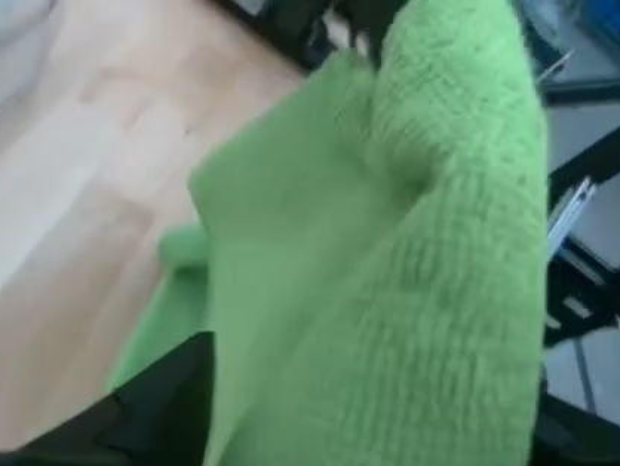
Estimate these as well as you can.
the green cloth at pixel (399,162) side-to-side offset: 13 mm right
Gripper-view vertical move to the green cloth at pixel (399,162): up
